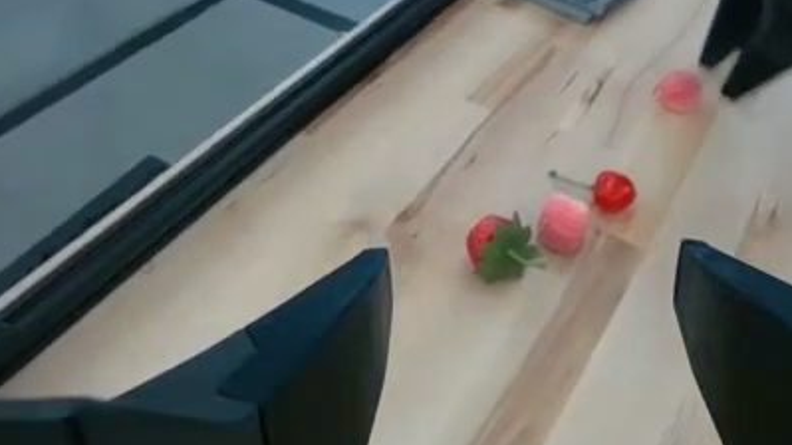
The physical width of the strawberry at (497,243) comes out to 33 mm.
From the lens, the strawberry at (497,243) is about 326 mm away.
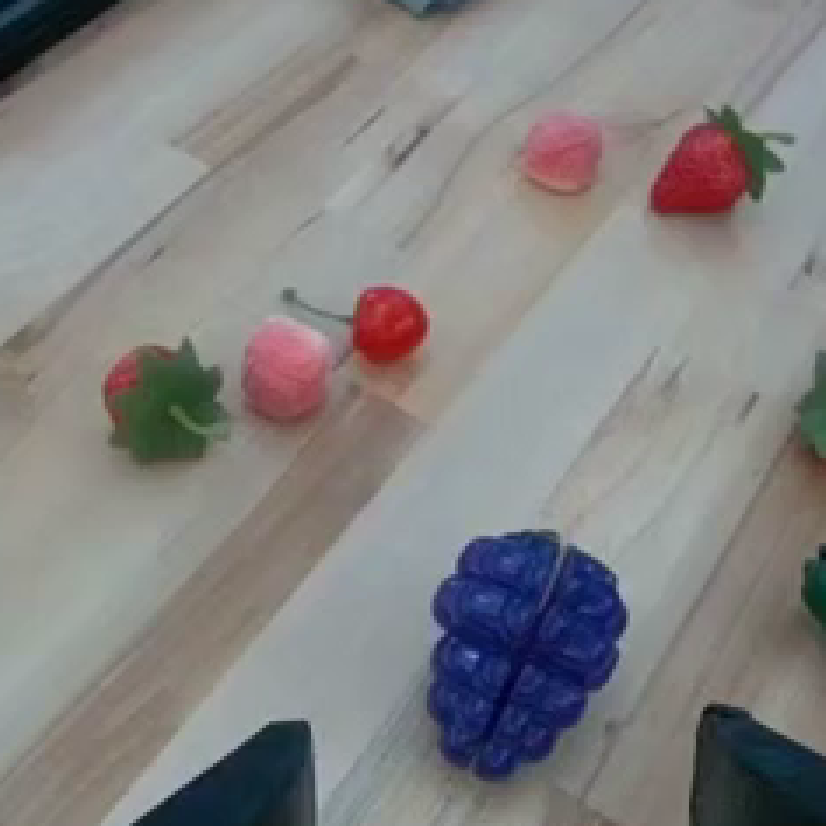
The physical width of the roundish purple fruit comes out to 45 mm.
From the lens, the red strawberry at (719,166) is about 409 mm away.
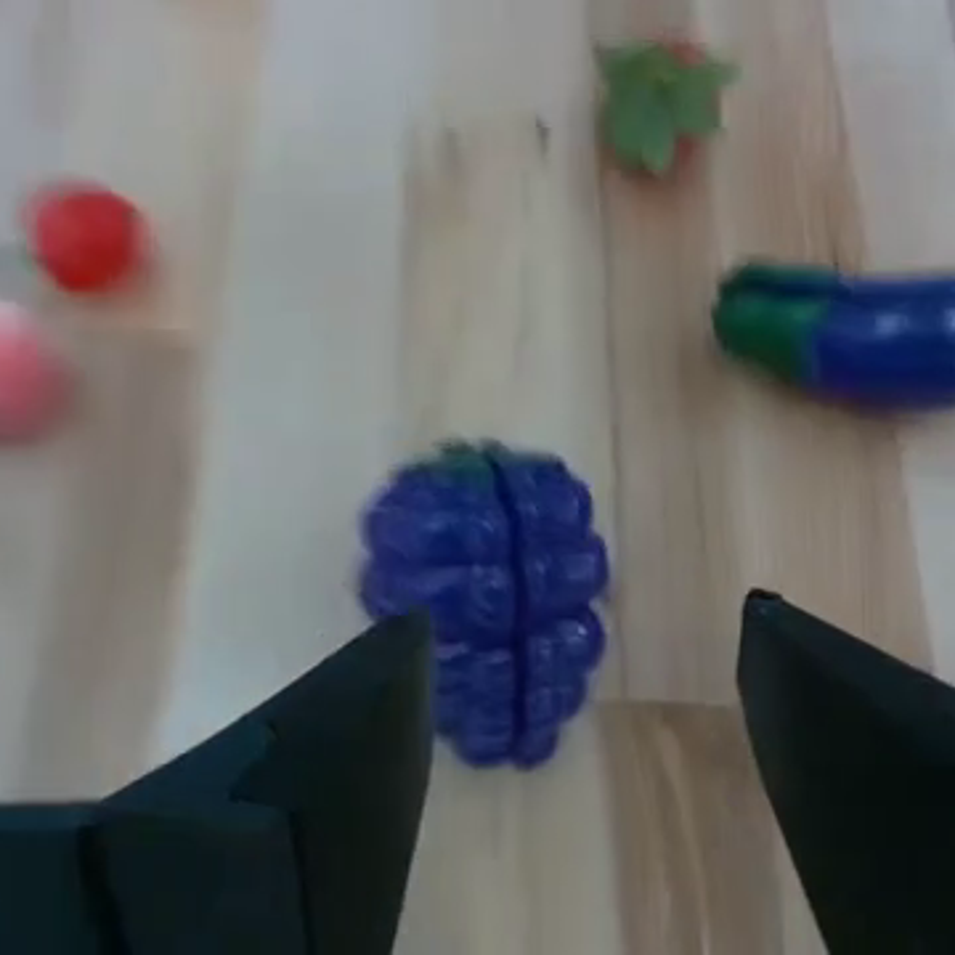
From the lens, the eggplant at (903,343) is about 202 mm away.
